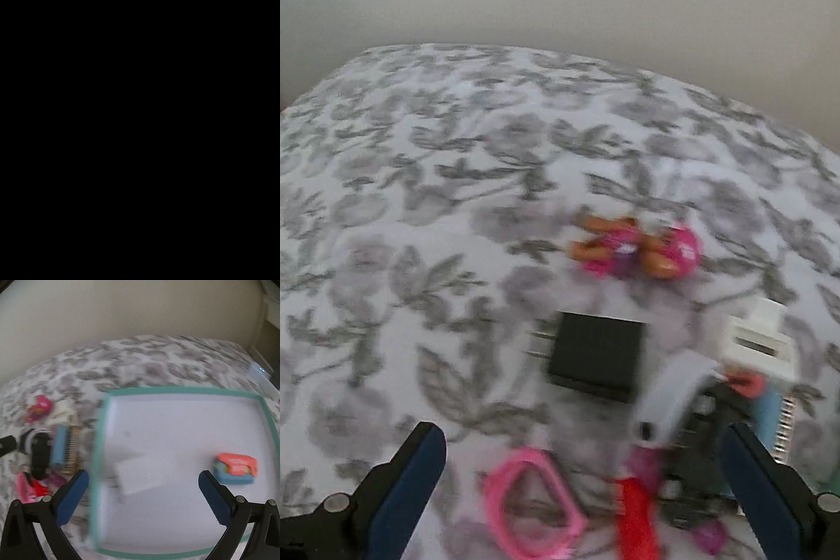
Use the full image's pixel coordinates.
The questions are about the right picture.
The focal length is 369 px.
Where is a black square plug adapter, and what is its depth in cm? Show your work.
Location: (597, 359)
Edge pixels: (550, 350), (640, 363)
Size in pixels = √((640 − 550)² + (363 − 350)²) = 91 px
Real size ≈ 4.9 cm
Depth = focal length × real size ÷ size in pixels = 369 × 4.9 ÷ 91 = 19.9 cm
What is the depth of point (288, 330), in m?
0.233
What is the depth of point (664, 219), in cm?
26.6
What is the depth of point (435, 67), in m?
0.401
